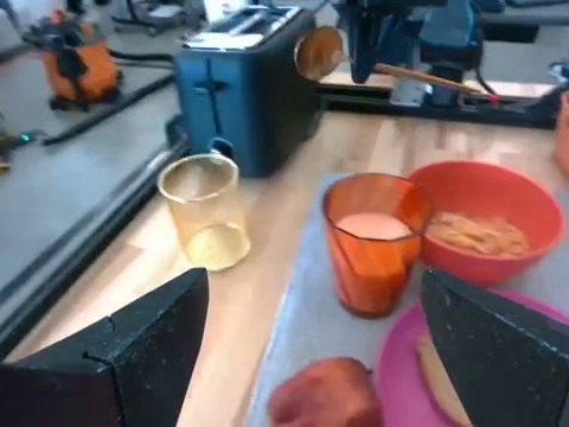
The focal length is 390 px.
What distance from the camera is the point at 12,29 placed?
3.587 metres

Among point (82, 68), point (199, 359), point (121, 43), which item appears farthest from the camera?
point (121, 43)

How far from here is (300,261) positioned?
0.422 metres

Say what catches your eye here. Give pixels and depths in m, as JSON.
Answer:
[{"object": "apple", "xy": [319, 389], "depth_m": 0.255}]

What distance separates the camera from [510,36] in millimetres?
891

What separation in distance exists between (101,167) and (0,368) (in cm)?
233.5

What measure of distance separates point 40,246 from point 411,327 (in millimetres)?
1804

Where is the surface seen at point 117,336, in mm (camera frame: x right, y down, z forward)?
(-29, 21, 66)

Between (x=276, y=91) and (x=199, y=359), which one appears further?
(x=276, y=91)

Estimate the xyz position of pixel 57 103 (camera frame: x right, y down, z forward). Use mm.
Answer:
(-1623, -784, 2720)

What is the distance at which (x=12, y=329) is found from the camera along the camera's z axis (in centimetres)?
35.8

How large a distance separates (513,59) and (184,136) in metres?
0.726

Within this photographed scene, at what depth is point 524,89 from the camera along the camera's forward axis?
2.239ft

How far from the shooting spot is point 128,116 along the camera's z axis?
2600mm

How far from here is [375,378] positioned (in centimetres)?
29.0

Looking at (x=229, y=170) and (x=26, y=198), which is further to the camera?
(x=26, y=198)

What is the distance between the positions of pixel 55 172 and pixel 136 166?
46.9 cm

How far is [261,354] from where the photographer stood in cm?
34.0
